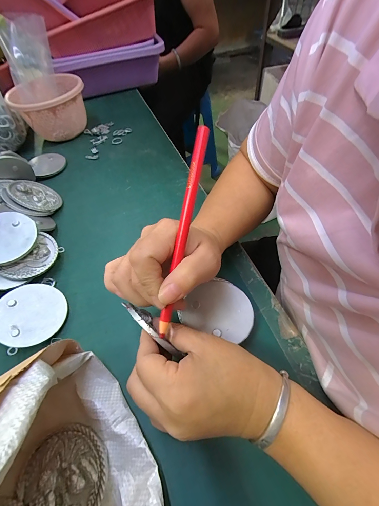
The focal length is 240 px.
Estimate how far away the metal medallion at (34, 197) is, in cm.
37.6
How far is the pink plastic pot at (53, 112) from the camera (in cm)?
49.3
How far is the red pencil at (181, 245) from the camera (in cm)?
18.6
